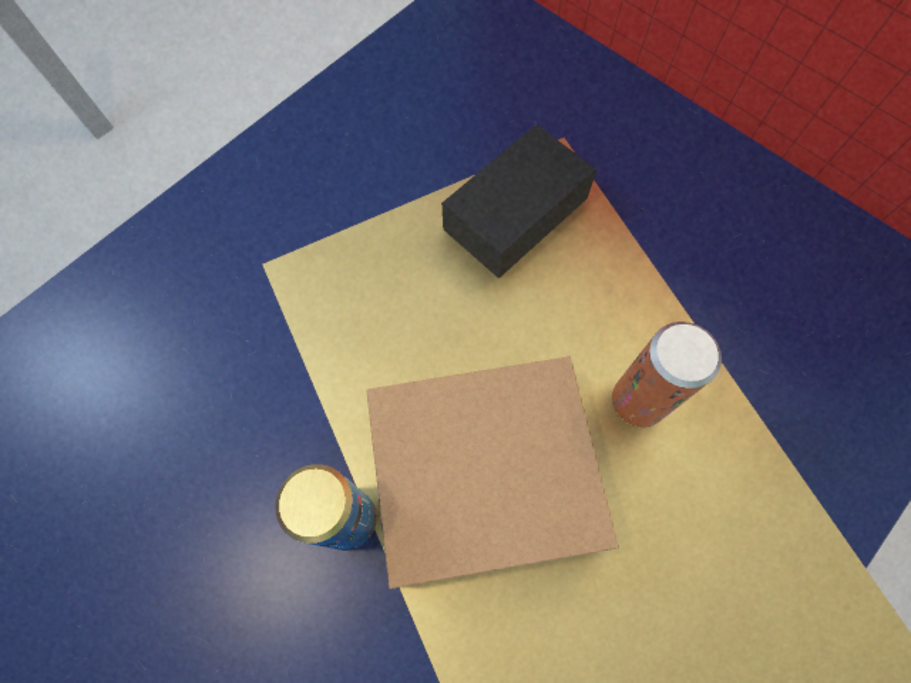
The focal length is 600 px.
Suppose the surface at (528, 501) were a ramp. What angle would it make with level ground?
0 degrees
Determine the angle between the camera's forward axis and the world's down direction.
21 degrees
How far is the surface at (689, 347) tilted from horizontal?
0 degrees
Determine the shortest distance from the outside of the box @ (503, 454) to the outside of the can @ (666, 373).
4.2 centimetres
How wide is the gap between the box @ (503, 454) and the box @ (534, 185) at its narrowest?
11.5 centimetres
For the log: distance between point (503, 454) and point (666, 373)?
14.5 centimetres
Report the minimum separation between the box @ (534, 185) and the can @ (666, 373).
15.8 centimetres
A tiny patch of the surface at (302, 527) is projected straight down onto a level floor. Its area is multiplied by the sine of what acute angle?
88 degrees
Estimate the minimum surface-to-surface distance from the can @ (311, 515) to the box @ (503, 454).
1.0 centimetres
